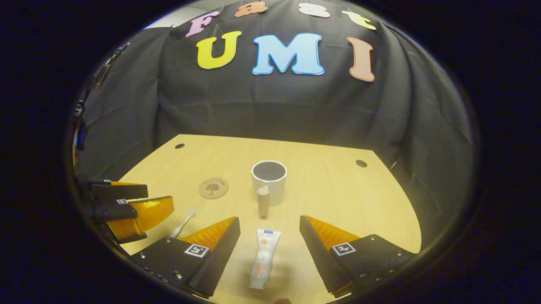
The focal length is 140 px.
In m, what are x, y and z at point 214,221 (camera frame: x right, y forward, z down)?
(-0.127, 0.252, 0.168)

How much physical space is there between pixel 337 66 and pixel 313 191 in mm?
650

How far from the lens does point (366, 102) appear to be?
1.732ft

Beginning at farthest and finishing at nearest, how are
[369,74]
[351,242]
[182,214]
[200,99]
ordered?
[200,99] > [369,74] > [182,214] > [351,242]

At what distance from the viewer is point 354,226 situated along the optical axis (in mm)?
240

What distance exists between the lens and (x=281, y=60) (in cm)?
50.9

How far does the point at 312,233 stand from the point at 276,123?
654mm

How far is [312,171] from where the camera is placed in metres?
0.451

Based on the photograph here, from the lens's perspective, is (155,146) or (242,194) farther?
(155,146)

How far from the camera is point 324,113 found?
0.615 metres

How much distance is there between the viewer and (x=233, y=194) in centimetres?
33.7

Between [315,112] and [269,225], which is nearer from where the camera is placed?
[269,225]

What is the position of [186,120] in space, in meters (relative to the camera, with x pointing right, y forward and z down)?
(-0.583, 0.771, -0.274)

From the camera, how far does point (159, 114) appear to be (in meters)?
0.757

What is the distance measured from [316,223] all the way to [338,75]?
69.9 centimetres

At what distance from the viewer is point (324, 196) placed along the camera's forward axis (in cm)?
34.3

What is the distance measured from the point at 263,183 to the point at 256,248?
0.156 metres

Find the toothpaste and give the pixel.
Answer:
(262, 264)
